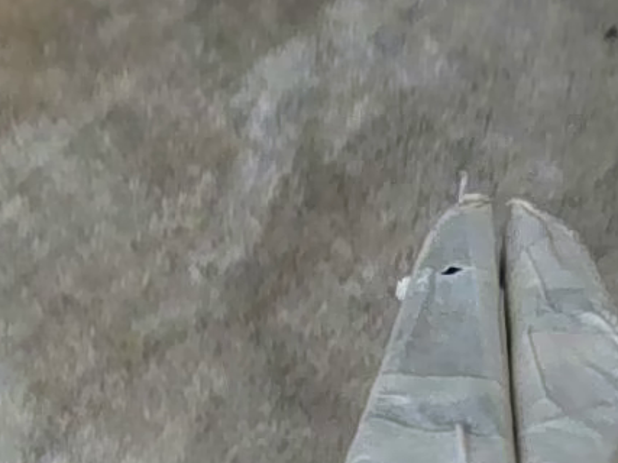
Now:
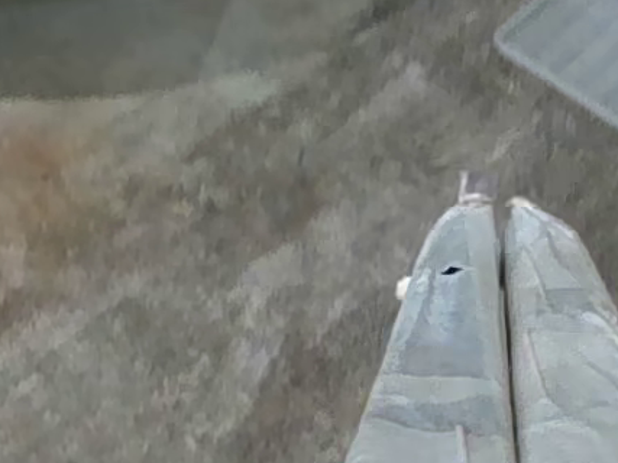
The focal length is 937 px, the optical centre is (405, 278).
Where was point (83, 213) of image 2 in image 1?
[59, 0]
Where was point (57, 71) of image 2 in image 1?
out of view
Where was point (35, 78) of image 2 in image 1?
out of view
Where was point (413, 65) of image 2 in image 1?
out of view
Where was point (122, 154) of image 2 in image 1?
out of view
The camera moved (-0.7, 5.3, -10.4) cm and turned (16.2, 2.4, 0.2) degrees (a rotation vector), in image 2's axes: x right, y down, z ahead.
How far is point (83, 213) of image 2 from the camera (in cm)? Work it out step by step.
Same point in image 1: (59, 0)
Lens distortion: small
Without the rotation = (59, 0) rotated by (-16.2, -2.4, -0.2) degrees = (29, 272)
Disparity in y = 272 - 213 = 59 px
Pixels from centre = 272 - 278 = -6 px
Depth = (focal length · move down - pixels from centre · move ahead) / disparity = (937 · 5.3 - (-6) · (-10.4)) / 59 = (4966.1 - 62.4) / 59 = 4903.7 / 59 = 83.1 cm
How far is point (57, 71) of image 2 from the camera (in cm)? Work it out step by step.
Same point in image 1: out of view, so can't triangulate
Estimated depth ≈ 92.1 cm
